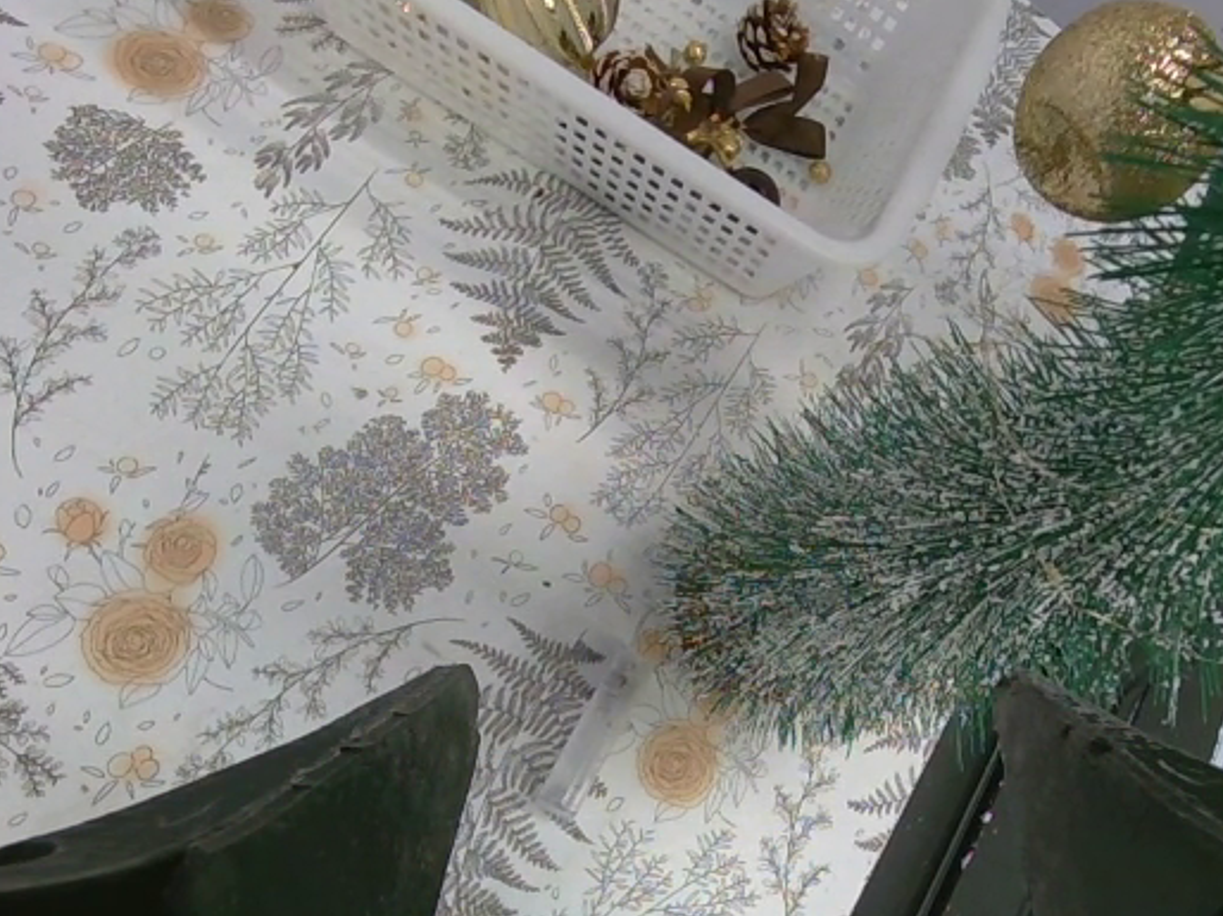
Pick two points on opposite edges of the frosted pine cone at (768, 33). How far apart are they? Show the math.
Real size ≈ 4.1 cm
Opposite edges: (738, 33), (807, 33)
Apparent size = 807 − 738 = 69 px
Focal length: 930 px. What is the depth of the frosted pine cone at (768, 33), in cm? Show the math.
Depth = focal length × real size ÷ apparent size = 930 × 4.1 ÷ 69 = 55.3 cm
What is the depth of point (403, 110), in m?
0.491
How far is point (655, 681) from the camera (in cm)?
45.3
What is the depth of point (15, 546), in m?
0.375
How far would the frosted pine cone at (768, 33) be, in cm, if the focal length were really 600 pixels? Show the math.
Depth = focal length × real size ÷ apparent size = 600 × 4.1 ÷ 69 = 35.7 cm
